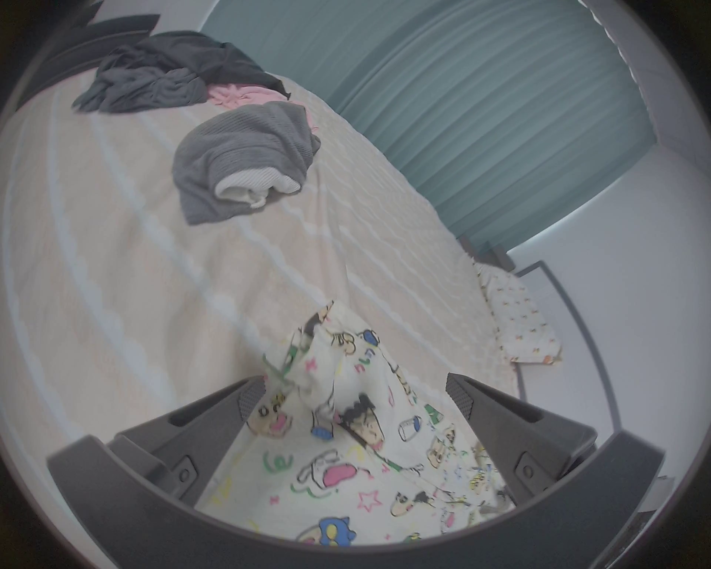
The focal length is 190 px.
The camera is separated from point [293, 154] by 20.7 cm.
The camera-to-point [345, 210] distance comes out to 33.9 cm.
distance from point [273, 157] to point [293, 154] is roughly 4.2 cm
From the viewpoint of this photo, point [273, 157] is 17.6 cm away.
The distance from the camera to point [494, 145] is 91.5 cm.
